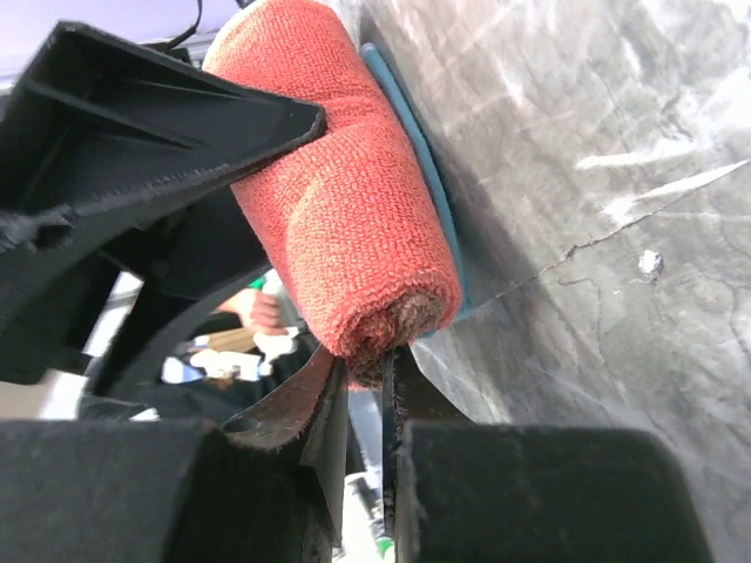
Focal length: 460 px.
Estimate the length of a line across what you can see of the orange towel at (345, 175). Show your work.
Physical span ≈ 5.4 cm
Endpoints: (254, 227), (408, 141)
Apparent span = √((408 − 254)² + (227 − 141)²) = 176 px
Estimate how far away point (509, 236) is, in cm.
12.1
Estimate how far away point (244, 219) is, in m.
0.194
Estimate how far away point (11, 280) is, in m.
0.117
